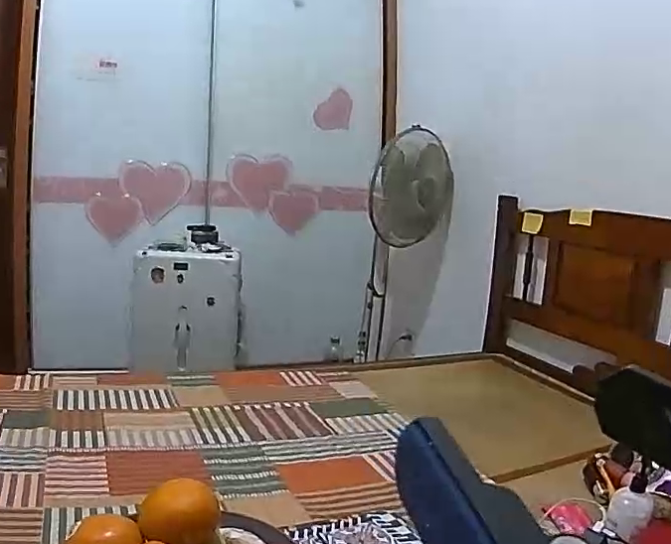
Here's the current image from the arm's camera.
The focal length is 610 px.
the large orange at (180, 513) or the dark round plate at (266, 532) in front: the large orange
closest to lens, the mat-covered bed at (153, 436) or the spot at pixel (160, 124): the mat-covered bed at (153, 436)
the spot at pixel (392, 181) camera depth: 2.08 meters
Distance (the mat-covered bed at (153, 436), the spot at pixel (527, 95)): 1.53 meters
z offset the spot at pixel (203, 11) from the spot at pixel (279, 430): 0.97 meters
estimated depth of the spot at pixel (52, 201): 2.11 meters
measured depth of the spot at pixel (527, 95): 1.88 meters
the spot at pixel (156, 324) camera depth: 1.98 meters
